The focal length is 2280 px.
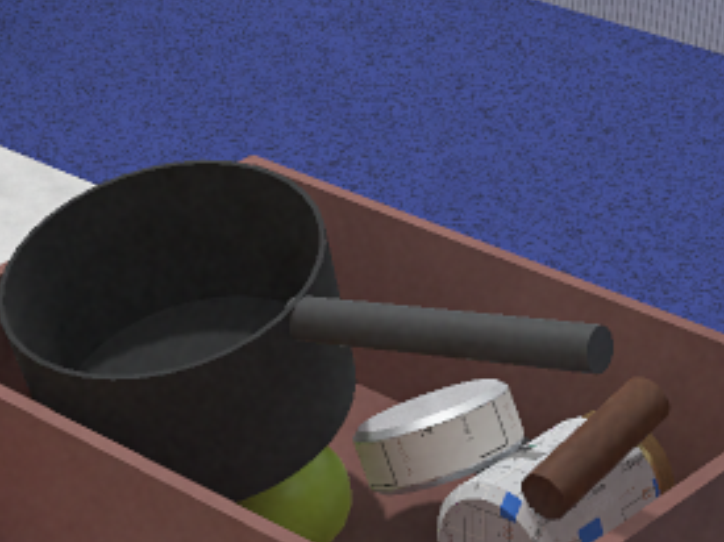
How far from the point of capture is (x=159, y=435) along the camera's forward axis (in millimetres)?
1105

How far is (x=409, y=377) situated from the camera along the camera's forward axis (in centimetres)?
133.0

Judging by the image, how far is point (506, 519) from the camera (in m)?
1.116

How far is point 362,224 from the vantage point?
1.314m

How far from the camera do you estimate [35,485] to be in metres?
1.103

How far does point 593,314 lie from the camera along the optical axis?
1223mm

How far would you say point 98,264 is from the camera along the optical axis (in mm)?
1227
